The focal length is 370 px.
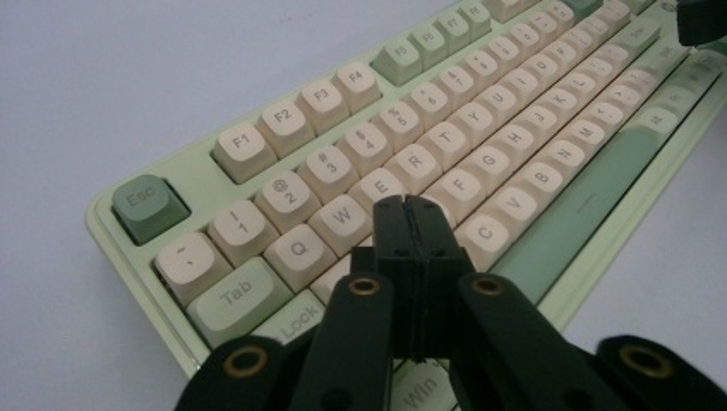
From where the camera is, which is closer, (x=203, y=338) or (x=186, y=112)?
(x=203, y=338)

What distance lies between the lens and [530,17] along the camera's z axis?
20.0cm

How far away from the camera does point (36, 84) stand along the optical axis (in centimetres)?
20.0

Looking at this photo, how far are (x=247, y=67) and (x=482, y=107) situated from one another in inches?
5.37

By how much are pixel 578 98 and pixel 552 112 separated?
21 millimetres

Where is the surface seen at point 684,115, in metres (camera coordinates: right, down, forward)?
(0.154, -0.044, 0.177)

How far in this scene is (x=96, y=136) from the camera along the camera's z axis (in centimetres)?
18.3

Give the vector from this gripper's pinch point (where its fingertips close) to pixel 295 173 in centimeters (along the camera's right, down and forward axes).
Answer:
(-3.4, -1.9, 1.9)

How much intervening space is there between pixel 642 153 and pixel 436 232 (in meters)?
0.133

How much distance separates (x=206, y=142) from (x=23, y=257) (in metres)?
0.087

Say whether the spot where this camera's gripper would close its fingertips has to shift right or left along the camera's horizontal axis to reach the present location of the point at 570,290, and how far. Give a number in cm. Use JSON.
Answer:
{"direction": "right", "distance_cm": 6.1}

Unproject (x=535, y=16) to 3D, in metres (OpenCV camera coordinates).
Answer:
(0.094, -0.104, 0.202)

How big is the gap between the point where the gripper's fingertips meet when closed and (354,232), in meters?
0.019

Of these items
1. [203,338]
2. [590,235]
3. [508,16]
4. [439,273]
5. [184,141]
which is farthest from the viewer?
[508,16]

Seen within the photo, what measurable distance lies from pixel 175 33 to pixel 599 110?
243 millimetres

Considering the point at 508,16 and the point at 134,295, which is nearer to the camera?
the point at 134,295

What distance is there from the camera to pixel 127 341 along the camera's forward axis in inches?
5.20

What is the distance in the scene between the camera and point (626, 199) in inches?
5.94

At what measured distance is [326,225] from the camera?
127 mm

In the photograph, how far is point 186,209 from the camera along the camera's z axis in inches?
5.12

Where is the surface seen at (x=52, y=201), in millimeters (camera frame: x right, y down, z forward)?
(-136, -2, 161)

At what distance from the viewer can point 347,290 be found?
2.66 inches

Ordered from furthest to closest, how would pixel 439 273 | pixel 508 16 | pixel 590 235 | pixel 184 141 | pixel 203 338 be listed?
1. pixel 508 16
2. pixel 184 141
3. pixel 590 235
4. pixel 203 338
5. pixel 439 273

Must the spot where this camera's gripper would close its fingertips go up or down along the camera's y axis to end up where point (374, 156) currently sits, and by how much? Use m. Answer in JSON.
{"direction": "up", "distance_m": 0.026}

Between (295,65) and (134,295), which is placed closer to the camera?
(134,295)

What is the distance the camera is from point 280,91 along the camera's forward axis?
20.8 cm

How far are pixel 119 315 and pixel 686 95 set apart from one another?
272 mm
